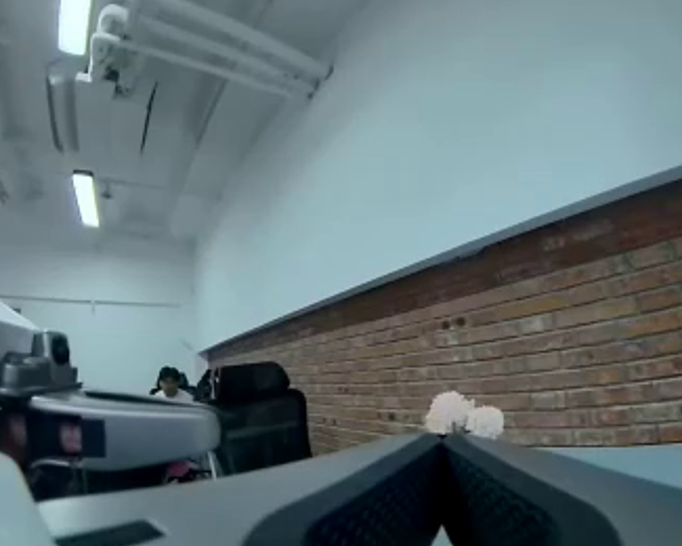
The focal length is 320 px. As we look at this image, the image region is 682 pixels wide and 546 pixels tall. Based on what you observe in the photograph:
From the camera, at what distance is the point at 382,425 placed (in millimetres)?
1370

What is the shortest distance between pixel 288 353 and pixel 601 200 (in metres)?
2.093

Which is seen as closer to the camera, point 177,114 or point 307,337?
point 307,337

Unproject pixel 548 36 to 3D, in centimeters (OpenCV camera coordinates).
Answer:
(56.3, -73.7, 68.8)

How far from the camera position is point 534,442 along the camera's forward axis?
767mm

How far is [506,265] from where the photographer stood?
0.912 m

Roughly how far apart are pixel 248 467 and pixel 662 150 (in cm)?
184.6

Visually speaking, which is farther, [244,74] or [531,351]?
[244,74]

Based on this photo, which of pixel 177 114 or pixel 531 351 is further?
pixel 177 114

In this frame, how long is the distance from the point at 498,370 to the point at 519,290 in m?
0.275

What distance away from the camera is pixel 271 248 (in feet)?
7.479

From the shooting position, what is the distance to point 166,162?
3.280m

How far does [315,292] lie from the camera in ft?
5.500

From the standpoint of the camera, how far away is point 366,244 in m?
1.344

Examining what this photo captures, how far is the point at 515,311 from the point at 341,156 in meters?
1.158

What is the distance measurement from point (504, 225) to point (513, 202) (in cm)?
7.0

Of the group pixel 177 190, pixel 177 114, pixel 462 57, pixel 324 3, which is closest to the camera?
pixel 462 57

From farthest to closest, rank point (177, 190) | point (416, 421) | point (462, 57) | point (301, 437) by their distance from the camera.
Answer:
point (177, 190), point (301, 437), point (416, 421), point (462, 57)

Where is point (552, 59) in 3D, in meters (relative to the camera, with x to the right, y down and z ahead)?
(0.561, -0.640, 0.678)

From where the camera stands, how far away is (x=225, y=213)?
144.47 inches

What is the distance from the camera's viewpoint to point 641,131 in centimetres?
48.0

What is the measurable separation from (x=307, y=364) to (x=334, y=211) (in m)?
0.985

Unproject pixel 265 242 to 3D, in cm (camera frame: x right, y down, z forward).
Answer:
(-55.1, -21.9, 240.3)
